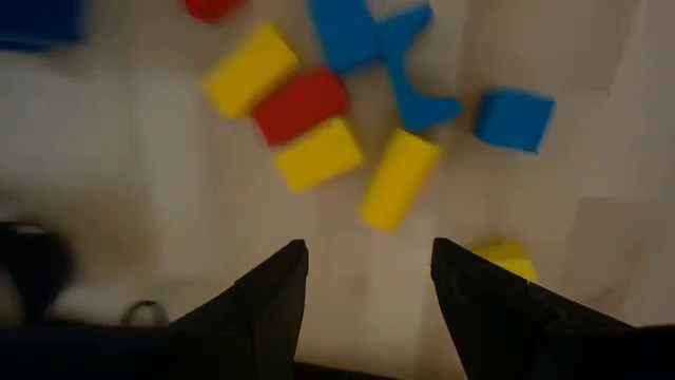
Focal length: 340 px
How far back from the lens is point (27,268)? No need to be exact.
~26 centimetres
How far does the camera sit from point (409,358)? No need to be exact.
~27 centimetres
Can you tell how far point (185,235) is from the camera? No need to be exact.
~27 centimetres
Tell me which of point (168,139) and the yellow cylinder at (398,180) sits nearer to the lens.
the yellow cylinder at (398,180)
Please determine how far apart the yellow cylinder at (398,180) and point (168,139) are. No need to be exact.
~17 centimetres
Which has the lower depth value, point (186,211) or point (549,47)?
point (549,47)
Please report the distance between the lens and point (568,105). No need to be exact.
~20 centimetres
